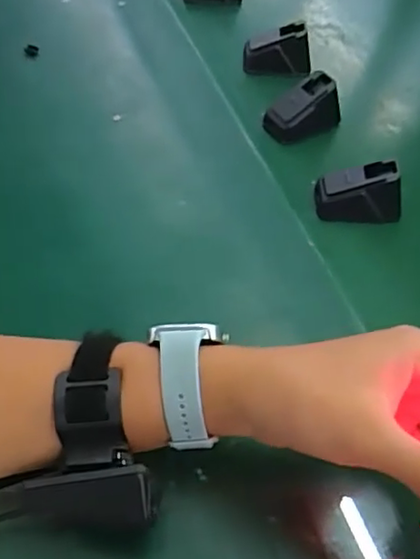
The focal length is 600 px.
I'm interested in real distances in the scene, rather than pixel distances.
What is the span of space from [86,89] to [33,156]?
94 mm

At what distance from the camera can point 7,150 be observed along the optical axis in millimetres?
546

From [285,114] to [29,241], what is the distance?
0.249 m

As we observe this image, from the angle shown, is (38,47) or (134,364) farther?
(38,47)

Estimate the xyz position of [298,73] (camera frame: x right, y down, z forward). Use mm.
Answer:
(88, -204, 614)

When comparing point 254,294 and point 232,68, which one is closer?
point 254,294

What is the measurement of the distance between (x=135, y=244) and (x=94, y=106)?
0.522 feet

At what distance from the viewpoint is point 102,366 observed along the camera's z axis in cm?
31.9

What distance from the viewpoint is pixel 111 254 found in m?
0.504

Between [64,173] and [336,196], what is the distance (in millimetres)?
236

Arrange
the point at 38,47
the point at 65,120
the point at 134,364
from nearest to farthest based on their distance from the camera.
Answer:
the point at 134,364
the point at 65,120
the point at 38,47

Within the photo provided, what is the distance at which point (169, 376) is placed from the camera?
0.314 m

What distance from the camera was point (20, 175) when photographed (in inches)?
20.84

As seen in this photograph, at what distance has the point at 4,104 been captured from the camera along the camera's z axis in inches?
22.78

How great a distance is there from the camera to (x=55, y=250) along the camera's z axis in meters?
0.507

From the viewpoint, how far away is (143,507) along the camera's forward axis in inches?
11.82

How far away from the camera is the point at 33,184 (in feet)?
1.731

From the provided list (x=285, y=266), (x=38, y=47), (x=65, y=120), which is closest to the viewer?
(x=285, y=266)

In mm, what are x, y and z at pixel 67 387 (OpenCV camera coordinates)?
(-74, 56, 311)

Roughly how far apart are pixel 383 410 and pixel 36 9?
0.618 meters

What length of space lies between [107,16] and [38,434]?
506 millimetres

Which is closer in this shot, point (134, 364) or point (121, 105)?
point (134, 364)

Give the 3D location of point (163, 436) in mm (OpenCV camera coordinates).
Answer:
(-25, 85, 323)
